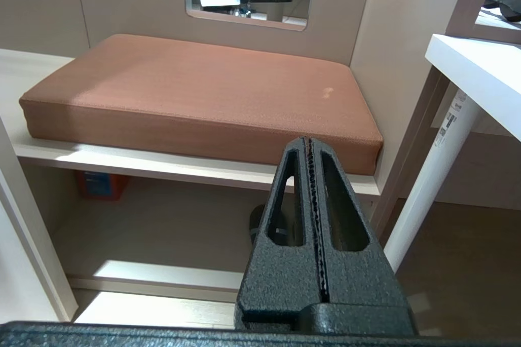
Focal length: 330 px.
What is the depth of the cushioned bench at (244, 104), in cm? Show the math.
True size ≈ 65.2 cm
Edges: (41, 81), (373, 119)
Size in the image = √((373 − 41)² + (119 − 81)²) = 334 px
Depth = focal length × true size ÷ size in the image = 330 × 65.2 ÷ 334 = 64.4 cm
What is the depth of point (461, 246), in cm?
108.9
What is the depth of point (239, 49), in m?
0.909
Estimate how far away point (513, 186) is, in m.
1.258
